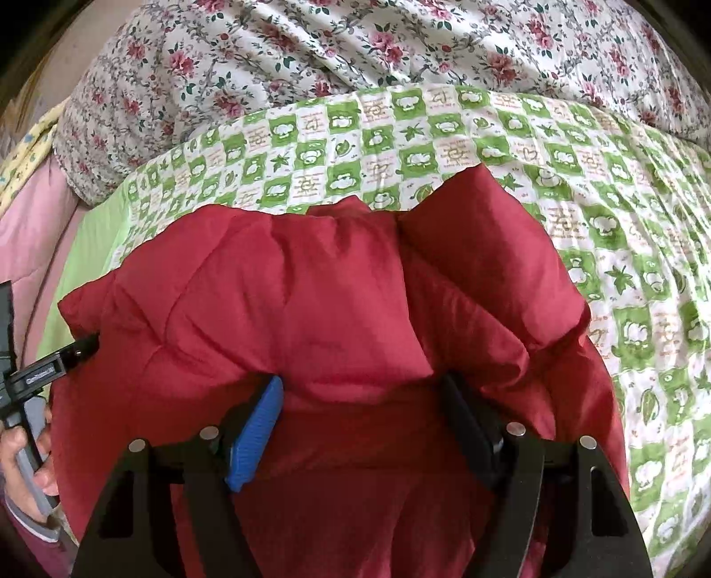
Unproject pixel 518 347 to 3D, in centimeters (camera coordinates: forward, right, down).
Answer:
(8.8, 5.8, 1.6)

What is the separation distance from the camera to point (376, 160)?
256 millimetres

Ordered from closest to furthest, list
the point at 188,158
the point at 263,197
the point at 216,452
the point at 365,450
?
the point at 216,452
the point at 365,450
the point at 263,197
the point at 188,158

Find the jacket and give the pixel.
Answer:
(311,303)

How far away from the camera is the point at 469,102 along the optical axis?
22.5 cm

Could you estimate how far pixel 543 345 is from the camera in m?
0.090

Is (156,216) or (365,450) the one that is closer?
(365,450)

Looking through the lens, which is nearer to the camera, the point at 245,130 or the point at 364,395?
the point at 364,395

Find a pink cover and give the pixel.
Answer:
[31,222]

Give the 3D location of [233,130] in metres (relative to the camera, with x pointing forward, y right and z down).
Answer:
(0.287, -0.172, -0.237)

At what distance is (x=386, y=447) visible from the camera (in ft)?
0.300

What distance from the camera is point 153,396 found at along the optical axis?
9.9 cm

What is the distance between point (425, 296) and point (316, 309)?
0.142 ft

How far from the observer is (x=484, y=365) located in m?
0.094

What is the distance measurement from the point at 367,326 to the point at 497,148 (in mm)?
233

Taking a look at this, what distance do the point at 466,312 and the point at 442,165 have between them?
191 millimetres

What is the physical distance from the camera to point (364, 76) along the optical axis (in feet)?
0.827

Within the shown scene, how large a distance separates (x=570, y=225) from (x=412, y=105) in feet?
0.709

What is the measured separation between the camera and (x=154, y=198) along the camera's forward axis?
14.02 inches

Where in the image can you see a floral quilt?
(356, 54)
